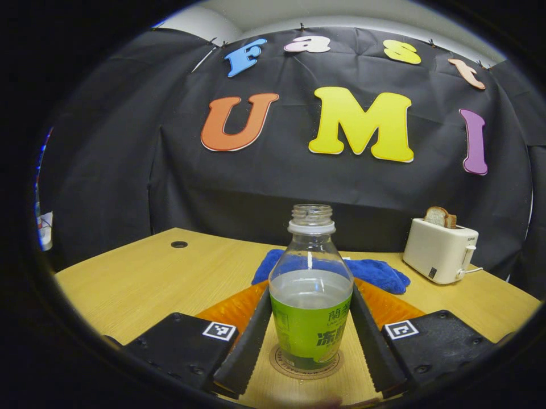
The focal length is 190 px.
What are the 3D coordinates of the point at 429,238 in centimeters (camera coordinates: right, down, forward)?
(37.2, 9.7, 30.4)

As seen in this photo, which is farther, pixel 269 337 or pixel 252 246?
pixel 252 246

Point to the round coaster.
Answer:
(306, 375)

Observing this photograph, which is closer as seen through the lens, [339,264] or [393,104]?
[339,264]

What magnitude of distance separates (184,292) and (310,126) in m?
0.57

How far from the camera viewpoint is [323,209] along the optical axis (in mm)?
116

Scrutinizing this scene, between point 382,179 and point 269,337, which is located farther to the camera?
point 382,179

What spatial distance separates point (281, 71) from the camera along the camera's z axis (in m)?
0.53

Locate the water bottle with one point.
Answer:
[310, 295]

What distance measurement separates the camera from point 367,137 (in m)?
0.44

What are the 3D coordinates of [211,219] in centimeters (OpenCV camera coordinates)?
(-22.2, 5.9, 61.5)

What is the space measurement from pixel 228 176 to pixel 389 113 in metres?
0.57

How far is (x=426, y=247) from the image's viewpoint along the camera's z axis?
30.8 cm

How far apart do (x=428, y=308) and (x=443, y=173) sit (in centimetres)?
48.0

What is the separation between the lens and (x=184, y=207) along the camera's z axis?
654 millimetres

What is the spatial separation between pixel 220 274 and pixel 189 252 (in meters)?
0.15

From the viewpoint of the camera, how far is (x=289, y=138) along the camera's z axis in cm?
50.9

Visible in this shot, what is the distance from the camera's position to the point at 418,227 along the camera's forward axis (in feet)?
1.18

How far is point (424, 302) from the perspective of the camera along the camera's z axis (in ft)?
0.65

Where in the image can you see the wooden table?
(151, 284)
